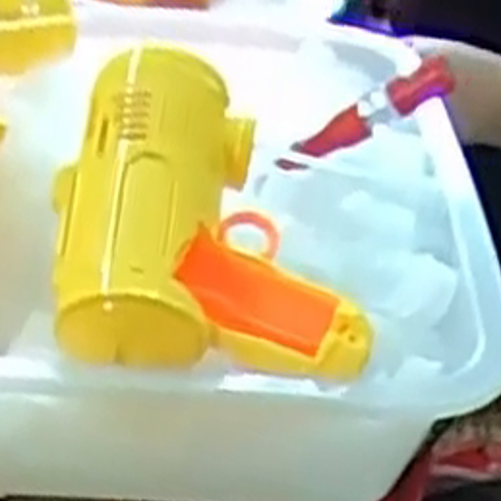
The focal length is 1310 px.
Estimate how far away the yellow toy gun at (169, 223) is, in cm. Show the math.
Edges: (177, 48), (177, 368)
True size: about 12.8 cm
Apparent size = 368 - 48 = 320 px
Depth = focal length * true size / apparent size = 1310 * 12.8 / 320 = 52.4 cm
